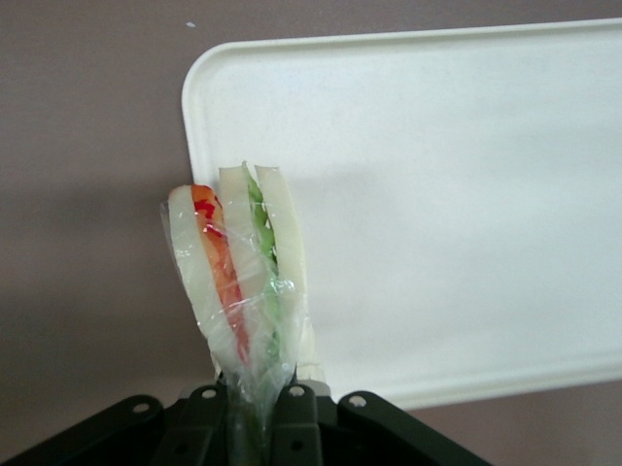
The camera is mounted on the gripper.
Depth reading at the sandwich at pixel (238,281) in centimeters?
13
How far is pixel (519,217) from where the picture was taken in centimeters?
28
checking depth order, pixel (550,121) or pixel (193,35) nearer the camera?
pixel (193,35)
What distance is there between the sandwich at pixel (238,281) and pixel (332,25) in centimeters?
18
Is pixel (104,237) nearer than 10 cm to the camera or not? Reply YES or NO.
NO
Who is nearer to the camera, pixel (116,55) or pixel (237,381)?
pixel (237,381)
How long would a straight line from pixel (193,35) to pixel (519,217) be in centimeters?
25
Say the depth of pixel (332,25). Answer in centimeters.
23
